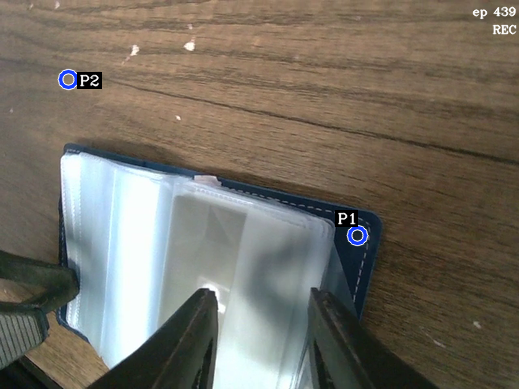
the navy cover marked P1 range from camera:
4.1 inches
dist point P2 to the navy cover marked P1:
6.7 inches
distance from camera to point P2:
6.7 inches
